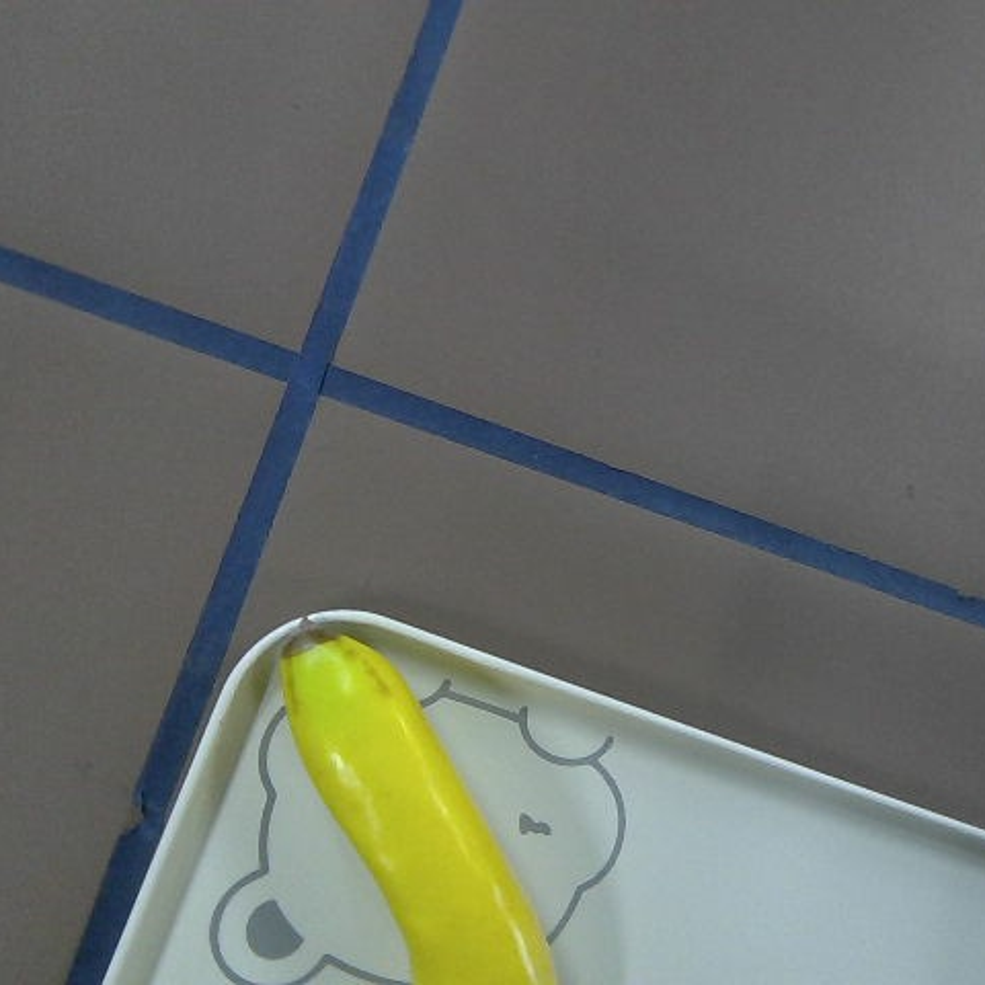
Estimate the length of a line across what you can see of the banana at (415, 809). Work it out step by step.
Actual size ~ 3.2 cm
Endpoints: (351, 841), (462, 786)
Apparent size = sqrt((462 - 351)**2 + (841 - 786)**2) = 124 px
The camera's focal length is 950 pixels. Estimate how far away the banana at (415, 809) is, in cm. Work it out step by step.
Distance from the camera = focal length * actual size / apparent size = 950 * 3.2 / 124 = 24.5 cm
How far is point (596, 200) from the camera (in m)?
0.321
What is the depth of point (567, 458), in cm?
31.0
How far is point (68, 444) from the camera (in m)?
0.274
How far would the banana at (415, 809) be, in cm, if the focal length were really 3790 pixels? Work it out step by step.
Distance from the camera = focal length * actual size / apparent size = 3790 * 3.2 / 124 = 97.8 cm
